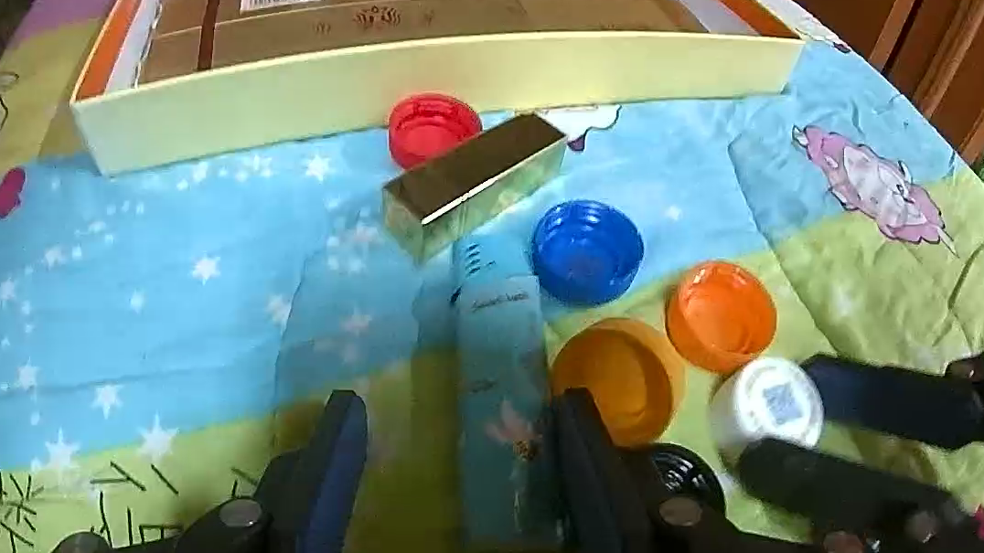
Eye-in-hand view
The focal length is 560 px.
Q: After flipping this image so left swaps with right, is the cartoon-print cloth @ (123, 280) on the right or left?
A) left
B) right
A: B) right
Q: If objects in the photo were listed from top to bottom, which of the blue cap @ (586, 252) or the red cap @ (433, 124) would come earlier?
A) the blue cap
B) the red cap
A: B) the red cap
